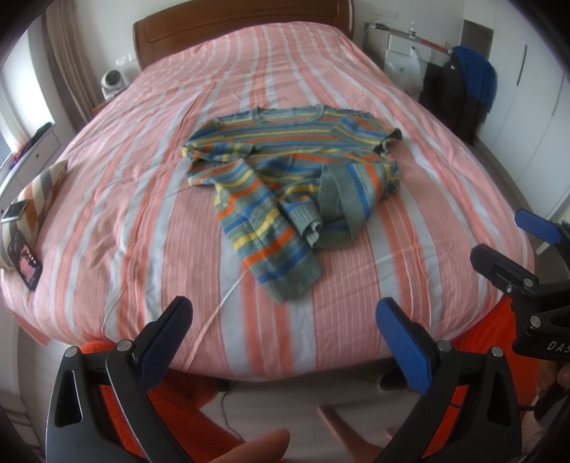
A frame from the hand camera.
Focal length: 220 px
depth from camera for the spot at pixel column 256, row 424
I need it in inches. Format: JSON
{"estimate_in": 20.6}
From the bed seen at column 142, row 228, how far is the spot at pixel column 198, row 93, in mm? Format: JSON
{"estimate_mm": 564}
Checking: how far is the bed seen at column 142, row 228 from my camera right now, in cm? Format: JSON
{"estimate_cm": 29.2}
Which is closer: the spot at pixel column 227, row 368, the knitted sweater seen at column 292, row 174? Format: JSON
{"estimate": "spot at pixel column 227, row 368"}
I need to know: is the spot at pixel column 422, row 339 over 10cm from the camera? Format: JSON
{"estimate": false}
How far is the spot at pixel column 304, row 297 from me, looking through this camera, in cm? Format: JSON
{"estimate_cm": 23.9}
